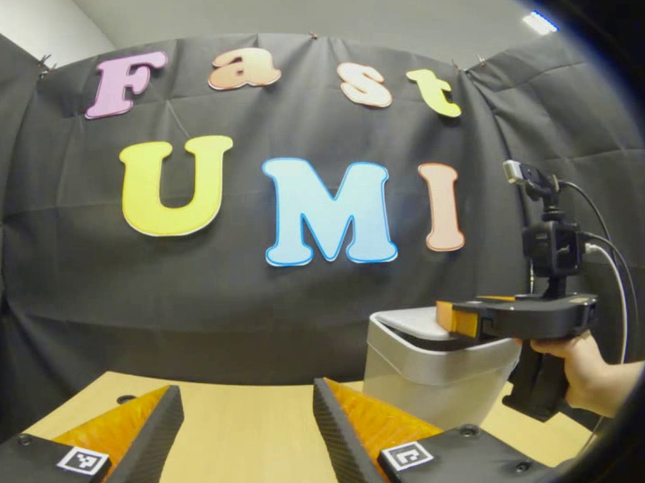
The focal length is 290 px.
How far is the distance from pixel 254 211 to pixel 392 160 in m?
0.50

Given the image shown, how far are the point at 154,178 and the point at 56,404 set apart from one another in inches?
39.34

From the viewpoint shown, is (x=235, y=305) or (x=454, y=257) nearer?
(x=235, y=305)

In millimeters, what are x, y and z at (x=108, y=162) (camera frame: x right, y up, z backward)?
(-632, 300, -666)

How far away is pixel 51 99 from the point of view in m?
0.59

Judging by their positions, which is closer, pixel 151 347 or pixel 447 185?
pixel 151 347

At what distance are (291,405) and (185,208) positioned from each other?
0.66 m

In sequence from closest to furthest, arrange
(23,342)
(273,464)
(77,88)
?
(273,464) → (23,342) → (77,88)

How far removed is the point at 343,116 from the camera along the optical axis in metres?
0.88

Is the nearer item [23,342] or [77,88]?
[23,342]

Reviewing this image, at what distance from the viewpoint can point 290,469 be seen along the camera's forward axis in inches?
14.34

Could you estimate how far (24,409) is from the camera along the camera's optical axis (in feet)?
1.35

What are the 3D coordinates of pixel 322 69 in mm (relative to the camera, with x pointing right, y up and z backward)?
(53, 720, -885)

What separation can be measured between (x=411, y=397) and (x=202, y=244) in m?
0.64

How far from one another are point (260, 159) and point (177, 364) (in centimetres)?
72.4

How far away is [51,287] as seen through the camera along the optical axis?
1.855 feet

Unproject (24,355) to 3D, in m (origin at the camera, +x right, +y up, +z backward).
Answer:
(-0.989, -0.444, -0.491)

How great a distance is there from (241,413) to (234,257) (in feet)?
1.52

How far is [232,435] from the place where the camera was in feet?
1.49

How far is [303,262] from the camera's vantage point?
0.78 meters

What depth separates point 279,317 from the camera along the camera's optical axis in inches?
29.13

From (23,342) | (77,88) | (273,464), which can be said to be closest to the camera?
(273,464)

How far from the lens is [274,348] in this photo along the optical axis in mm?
731
